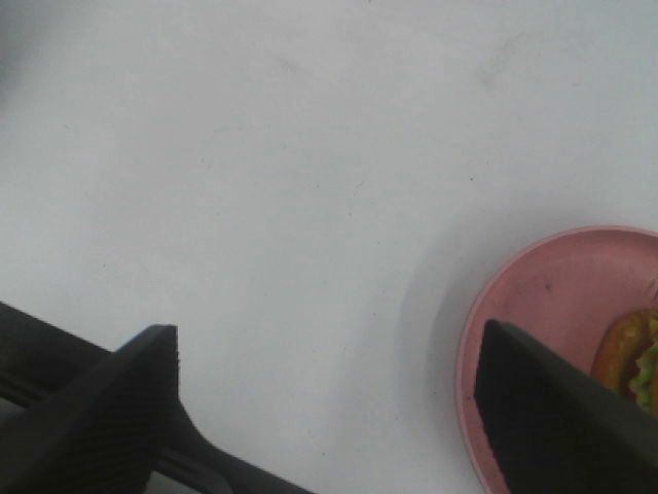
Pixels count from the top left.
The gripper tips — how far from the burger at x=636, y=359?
23.5 centimeters.
